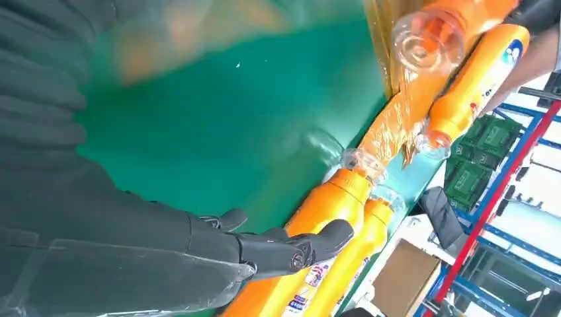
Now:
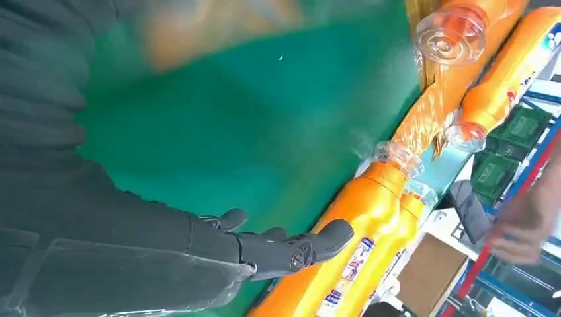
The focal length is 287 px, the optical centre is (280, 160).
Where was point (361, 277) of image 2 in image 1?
[327, 282]
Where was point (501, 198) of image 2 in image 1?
[477, 204]
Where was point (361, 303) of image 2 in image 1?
[329, 308]
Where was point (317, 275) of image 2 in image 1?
[280, 281]
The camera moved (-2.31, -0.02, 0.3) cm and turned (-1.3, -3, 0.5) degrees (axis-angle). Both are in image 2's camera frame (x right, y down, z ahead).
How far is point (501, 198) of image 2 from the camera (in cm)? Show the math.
Match in image 1: (477, 204)
Lens distortion: small
Corrected for the turn = (477, 204) rotated by (1.3, 3, -0.5) degrees = (500, 197)
Parallax in x = 500 − 501 = -1 px, too small to triangulate
Estimated depth ≈ 238.3 cm
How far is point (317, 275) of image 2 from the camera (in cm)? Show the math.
Match in image 1: (280, 281)
Lens distortion: small
Corrected for the turn = (280, 281) rotated by (1.3, 3, -0.5) degrees = (296, 274)
Parallax in x = 296 − 317 = -21 px
Pixels from centre = 296 − 280 = 16 px
Depth = (focal length × move right − pixels from centre × move ahead) ÷ parallax = (287 × (-2.31) − 16 × 0.3) ÷ (-21) = (-662.97 − 4.8) ÷ (-21) = -667.77 ÷ (-21) = 31.8 cm
